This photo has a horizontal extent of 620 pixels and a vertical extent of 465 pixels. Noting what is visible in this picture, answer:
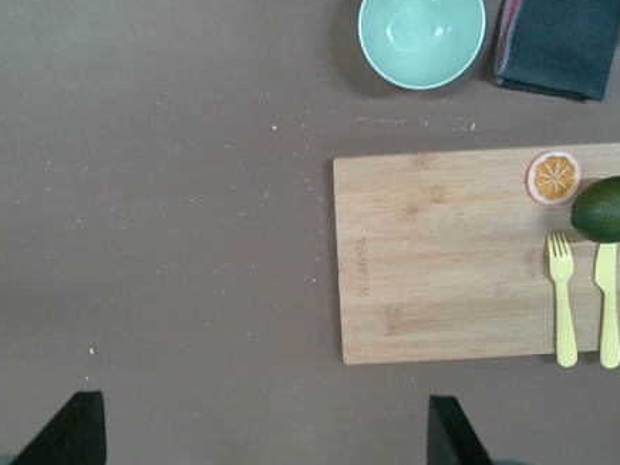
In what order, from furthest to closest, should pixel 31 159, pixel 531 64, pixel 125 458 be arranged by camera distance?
1. pixel 125 458
2. pixel 31 159
3. pixel 531 64

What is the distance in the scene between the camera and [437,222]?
59.2 cm

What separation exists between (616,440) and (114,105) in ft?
2.29

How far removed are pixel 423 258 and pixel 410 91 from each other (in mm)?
179

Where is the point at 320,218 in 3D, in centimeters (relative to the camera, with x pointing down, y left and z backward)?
(-1.6, -1.2, -60.6)

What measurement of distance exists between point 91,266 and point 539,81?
0.52m

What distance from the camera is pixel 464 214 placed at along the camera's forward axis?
58.9 cm

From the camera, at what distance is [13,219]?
0.61 metres

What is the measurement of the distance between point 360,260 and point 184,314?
0.697ft

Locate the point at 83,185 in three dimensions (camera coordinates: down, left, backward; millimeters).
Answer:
(-52, 250, -601)

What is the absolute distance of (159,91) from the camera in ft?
1.89

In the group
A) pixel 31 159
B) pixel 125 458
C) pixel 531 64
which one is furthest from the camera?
pixel 125 458

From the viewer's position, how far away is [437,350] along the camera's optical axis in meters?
0.63

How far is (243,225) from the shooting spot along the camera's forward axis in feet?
2.00

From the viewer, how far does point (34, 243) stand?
619mm

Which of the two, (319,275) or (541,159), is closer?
(541,159)

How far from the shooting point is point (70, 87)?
1.887 feet

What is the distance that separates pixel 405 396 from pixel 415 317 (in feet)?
0.34

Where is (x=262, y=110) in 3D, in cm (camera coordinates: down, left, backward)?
(-13.0, 5.0, -57.8)

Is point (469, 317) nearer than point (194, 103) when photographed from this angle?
No

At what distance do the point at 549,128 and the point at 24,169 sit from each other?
57.0cm

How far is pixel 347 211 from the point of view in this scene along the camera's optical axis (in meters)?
0.59

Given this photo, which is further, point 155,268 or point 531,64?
point 155,268
